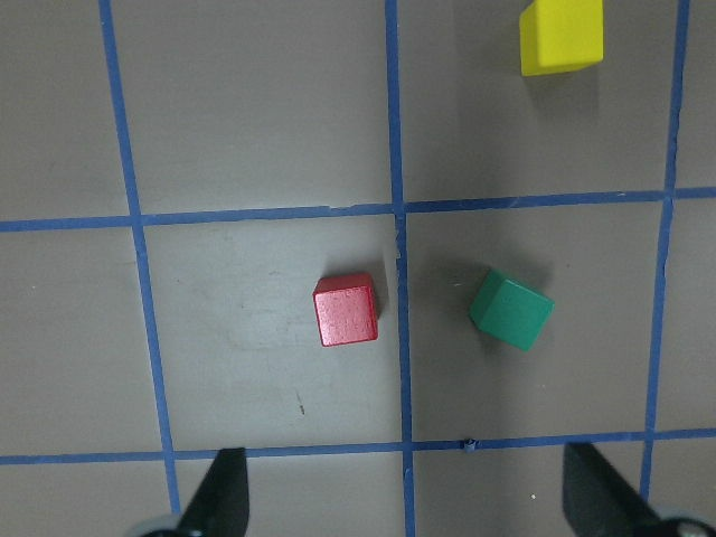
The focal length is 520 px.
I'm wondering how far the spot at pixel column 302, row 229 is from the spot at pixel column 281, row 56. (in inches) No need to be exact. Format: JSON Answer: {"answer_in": 6}
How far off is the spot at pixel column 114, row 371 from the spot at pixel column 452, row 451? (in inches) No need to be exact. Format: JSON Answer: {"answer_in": 13}
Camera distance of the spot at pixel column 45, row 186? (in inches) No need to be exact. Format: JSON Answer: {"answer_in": 18}
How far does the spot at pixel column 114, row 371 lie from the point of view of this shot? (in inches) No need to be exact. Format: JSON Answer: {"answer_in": 20}
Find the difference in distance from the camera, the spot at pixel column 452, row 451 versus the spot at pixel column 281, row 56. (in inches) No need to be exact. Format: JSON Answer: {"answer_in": 3}
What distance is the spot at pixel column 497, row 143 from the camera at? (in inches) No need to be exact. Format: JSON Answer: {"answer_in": 18}
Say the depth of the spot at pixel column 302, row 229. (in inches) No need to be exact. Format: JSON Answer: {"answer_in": 19}
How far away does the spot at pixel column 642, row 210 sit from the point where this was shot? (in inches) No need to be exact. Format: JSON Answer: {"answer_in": 18}
